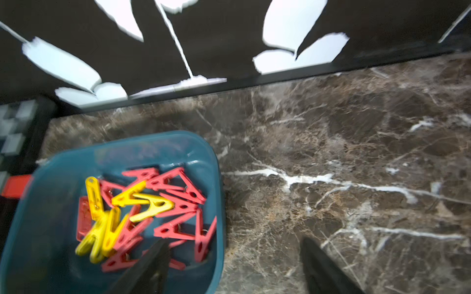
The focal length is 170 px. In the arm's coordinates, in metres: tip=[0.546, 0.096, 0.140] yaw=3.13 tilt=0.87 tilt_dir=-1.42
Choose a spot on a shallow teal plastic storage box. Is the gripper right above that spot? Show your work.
Shallow teal plastic storage box: pixel (163, 147)
Where the gripper would land: (252, 234)
Error right in the picture ≈ -0.109 m
Error up in the picture ≈ 0.097 m
Picture right, in the arm's axes = (cos(yaw), sin(yaw)) = (cos(3.13), sin(3.13)) = (-1.000, 0.012)
Picture up, in the arm's axes = (-sin(yaw), cos(yaw)) = (-0.012, -1.000)
Move = error right × picture right + error up × picture up = -0.109 × (-1.000, 0.012) + 0.097 × (-0.012, -1.000) = (0.108, -0.098) m
Goal = tip + move = (0.546, 0.096) + (0.108, -0.098) = (0.654, -0.002) m
Distance to move = √(0.108² + (-0.098)²) = 0.146 m
Lined up (within 0.02 m)? 0.146 ≥ 0.02, so no
